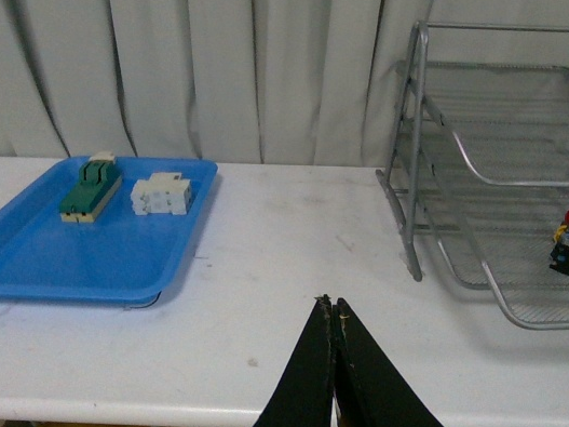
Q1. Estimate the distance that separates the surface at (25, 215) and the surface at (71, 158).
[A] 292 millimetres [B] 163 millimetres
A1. [B] 163 millimetres

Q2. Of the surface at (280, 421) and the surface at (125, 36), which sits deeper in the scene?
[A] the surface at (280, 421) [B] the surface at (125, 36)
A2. [B] the surface at (125, 36)

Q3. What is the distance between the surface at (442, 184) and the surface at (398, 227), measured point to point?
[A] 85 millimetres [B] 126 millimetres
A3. [B] 126 millimetres

